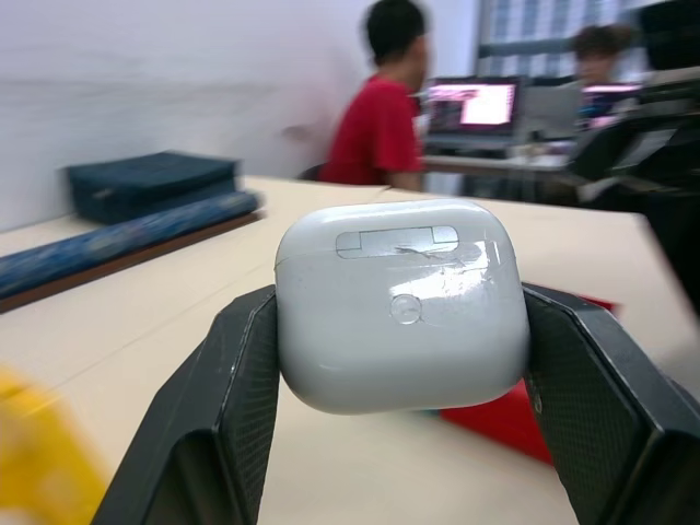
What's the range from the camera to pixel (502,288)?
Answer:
88 mm
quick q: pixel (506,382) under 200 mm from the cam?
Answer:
Yes
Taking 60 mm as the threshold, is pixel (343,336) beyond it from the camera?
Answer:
Yes
